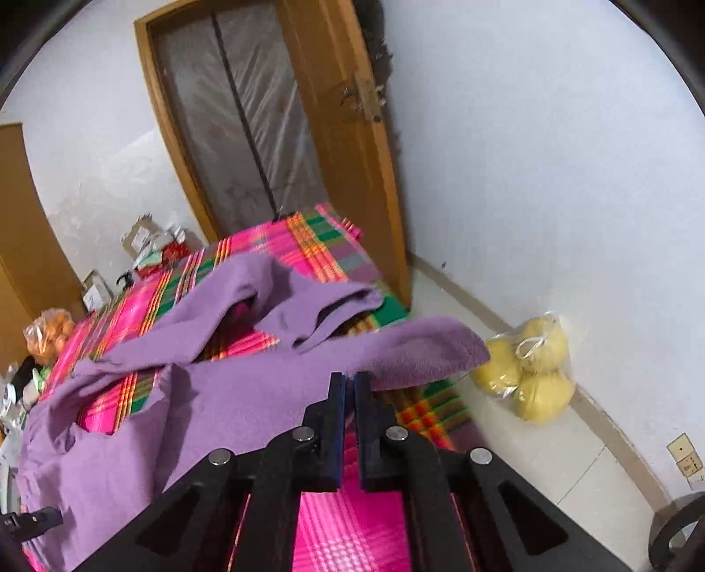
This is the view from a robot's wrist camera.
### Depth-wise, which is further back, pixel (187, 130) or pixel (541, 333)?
pixel (187, 130)

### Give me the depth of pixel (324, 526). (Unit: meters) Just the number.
0.117

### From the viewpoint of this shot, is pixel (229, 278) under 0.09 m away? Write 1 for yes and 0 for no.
0

